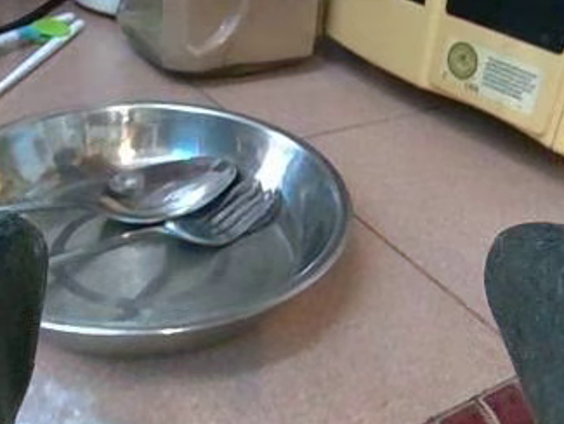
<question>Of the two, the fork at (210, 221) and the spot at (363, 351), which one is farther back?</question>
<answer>The fork at (210, 221)</answer>
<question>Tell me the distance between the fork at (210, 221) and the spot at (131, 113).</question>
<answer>6.9 cm</answer>
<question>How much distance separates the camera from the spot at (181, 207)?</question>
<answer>30.0 cm</answer>
